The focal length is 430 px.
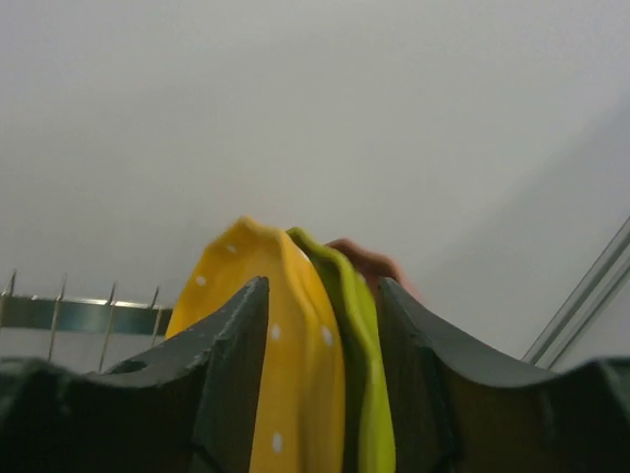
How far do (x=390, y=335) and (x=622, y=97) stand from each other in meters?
0.420

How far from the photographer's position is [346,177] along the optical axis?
1.138 ft

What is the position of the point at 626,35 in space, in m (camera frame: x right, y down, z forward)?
(0.272, -0.176, 0.360)

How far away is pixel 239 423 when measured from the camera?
0.341 feet

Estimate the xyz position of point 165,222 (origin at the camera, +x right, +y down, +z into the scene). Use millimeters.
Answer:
(-109, -10, 312)

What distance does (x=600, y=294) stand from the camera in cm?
52.0

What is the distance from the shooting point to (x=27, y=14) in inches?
8.94

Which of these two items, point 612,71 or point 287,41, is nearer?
point 287,41

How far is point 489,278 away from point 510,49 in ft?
0.821

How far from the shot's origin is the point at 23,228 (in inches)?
11.32

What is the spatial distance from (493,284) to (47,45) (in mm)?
464

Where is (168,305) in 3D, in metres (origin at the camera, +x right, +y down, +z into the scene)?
(-0.109, 0.051, 0.320)

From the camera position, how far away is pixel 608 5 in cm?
34.0

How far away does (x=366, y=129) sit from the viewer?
33.0 cm

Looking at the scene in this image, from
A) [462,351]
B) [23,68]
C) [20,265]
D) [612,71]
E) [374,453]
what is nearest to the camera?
[462,351]

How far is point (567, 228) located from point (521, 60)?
22.2cm

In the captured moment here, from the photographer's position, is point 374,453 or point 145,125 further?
point 145,125

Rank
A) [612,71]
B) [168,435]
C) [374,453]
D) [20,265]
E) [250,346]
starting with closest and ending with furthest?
1. [168,435]
2. [250,346]
3. [374,453]
4. [20,265]
5. [612,71]

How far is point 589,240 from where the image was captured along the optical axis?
1.630 feet

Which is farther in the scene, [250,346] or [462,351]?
[250,346]

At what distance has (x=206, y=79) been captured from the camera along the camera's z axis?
0.881ft

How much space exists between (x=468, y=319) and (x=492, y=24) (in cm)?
32.8

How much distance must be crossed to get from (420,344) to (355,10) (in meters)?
0.258
